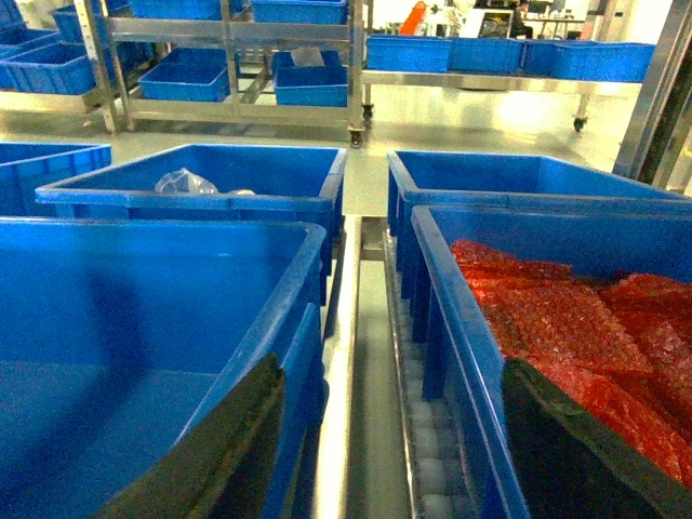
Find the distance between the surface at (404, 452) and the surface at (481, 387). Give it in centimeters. 20.5 centimeters
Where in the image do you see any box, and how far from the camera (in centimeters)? (141, 293), 40.7 centimeters
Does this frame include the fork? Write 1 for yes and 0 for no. 0
